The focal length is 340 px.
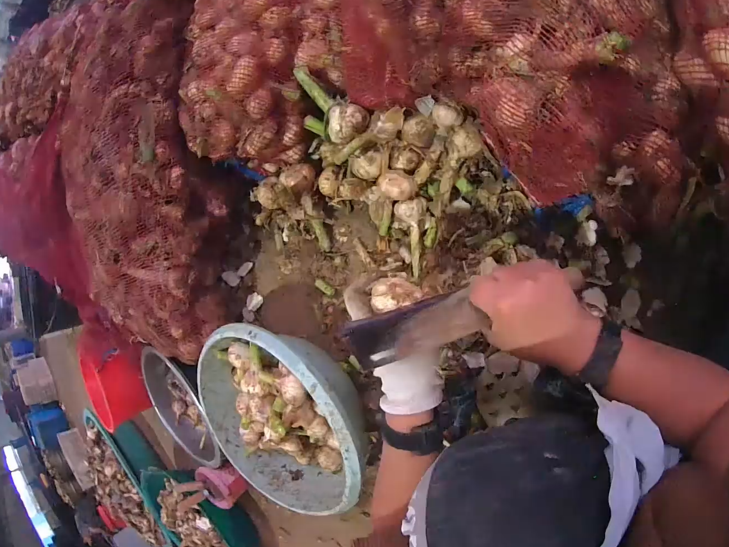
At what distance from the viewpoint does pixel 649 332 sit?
1.236 ft

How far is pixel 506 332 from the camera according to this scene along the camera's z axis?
0.856ft

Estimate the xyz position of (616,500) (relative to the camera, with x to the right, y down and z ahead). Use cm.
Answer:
(12.6, 12.4, 11.3)

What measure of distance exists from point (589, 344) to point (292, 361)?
377 millimetres

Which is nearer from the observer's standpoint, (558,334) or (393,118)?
(558,334)

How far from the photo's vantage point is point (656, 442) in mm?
168

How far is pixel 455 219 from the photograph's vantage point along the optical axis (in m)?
0.49

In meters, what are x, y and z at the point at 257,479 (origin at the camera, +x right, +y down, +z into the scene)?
(-0.249, 0.442, 0.620)

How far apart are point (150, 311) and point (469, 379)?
575 mm

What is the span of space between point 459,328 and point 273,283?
1.552ft

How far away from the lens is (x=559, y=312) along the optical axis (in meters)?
0.25

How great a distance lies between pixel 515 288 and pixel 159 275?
552 millimetres

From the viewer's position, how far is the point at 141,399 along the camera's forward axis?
3.513 ft

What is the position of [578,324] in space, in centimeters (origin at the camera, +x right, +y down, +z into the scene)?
(18.2, 4.5, 24.9)

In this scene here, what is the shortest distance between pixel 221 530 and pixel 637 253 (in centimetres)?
128.5

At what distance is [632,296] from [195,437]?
1.09 meters

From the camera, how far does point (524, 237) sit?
45.5 cm

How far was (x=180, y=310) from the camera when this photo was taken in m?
0.57

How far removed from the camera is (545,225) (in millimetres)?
441
